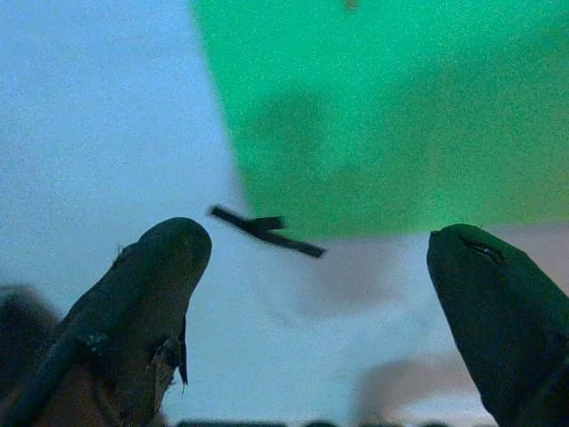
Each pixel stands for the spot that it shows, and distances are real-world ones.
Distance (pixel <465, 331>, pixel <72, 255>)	13.7in
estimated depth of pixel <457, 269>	3.4in
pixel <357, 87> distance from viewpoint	8.9in
